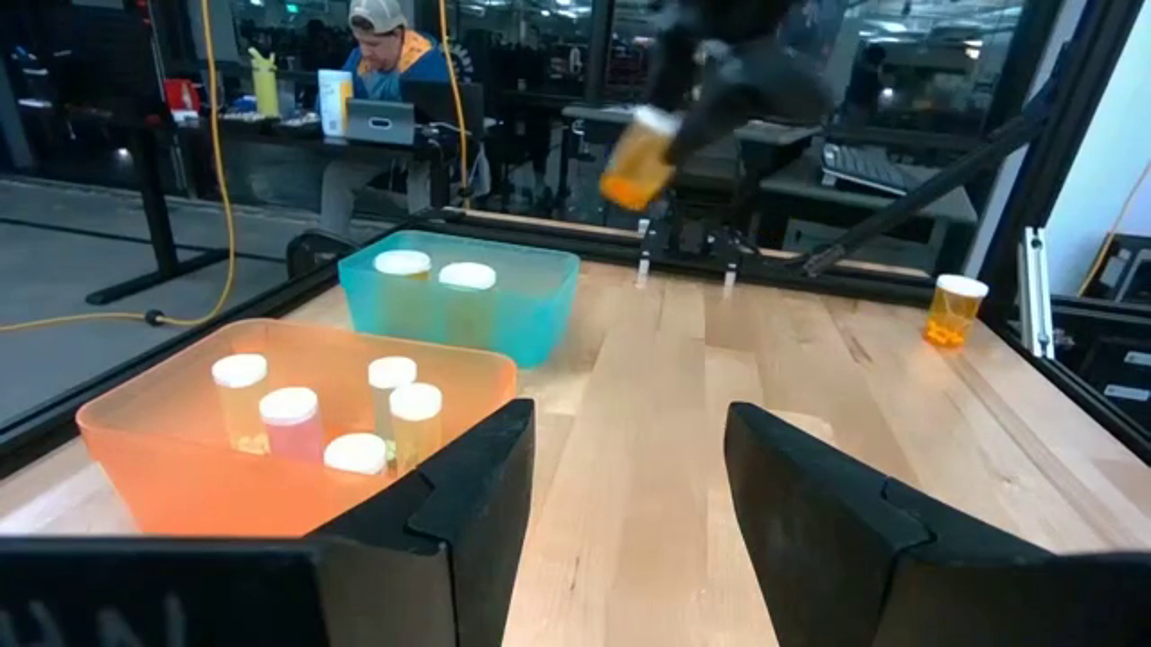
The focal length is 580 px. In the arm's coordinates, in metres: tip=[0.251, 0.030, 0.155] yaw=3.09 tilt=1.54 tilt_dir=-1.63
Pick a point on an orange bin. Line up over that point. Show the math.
Orange bin: at (198, 487)
Going straight down, the gripper lands: below the image
Error right in the image ~ -0.173 m
Error up in the image ~ 0.123 m
Image right, in the arm's axes = (cos(yaw), sin(yaw)) = (cos(3.09), sin(3.09)) = (-0.999, 0.052)
Image up, in the arm's axes = (-sin(yaw), cos(yaw)) = (-0.052, -0.999)
Move = error right * image right + error up * image up = -0.173 * (-0.999, 0.052) + 0.123 * (-0.052, -0.999) = (0.166, -0.132) m
Goal = tip + move = (0.251, 0.030) + (0.166, -0.132) = (0.417, -0.102) m
Length of the move = sqrt(0.166**2 + (-0.132)**2) = 0.212 m
Lined up already (within 0.02 m)? 0.212 >= 0.02, so no
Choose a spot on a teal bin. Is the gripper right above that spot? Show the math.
Teal bin: at (506, 320)
Going straight down, the gripper lands: below the image
Error right in the image ~ -0.056 m
Error up in the image ~ 0.336 m
Image right, in the arm's axes = (cos(yaw), sin(yaw)) = (cos(3.09), sin(3.09)) = (-0.999, 0.052)
Image up, in the arm's axes = (-sin(yaw), cos(yaw)) = (-0.052, -0.999)
Move = error right * image right + error up * image up = -0.056 * (-0.999, 0.052) + 0.336 * (-0.052, -0.999) = (0.038, -0.339) m
Goal = tip + move = (0.251, 0.030) + (0.038, -0.339) = (0.289, -0.309) m
Length of the move = sqrt(0.038**2 + (-0.339)**2) = 0.341 m
Lined up (within 0.02 m)? 0.341 >= 0.02, so no
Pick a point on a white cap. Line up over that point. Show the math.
White cap: at (241, 369)
Going straight down, the gripper lands: below the image
Error right in the image ~ -0.187 m
Error up in the image ~ 0.194 m
Image right, in the arm's axes = (cos(yaw), sin(yaw)) = (cos(3.09), sin(3.09)) = (-0.999, 0.052)
Image up, in the arm's axes = (-sin(yaw), cos(yaw)) = (-0.052, -0.999)
Move = error right * image right + error up * image up = -0.187 * (-0.999, 0.052) + 0.194 * (-0.052, -0.999) = (0.177, -0.204) m
Goal = tip + move = (0.251, 0.030) + (0.177, -0.204) = (0.428, -0.174) m
Length of the move = sqrt(0.177**2 + (-0.204)**2) = 0.270 m
Lined up already (within 0.02 m)? 0.270 >= 0.02, so no
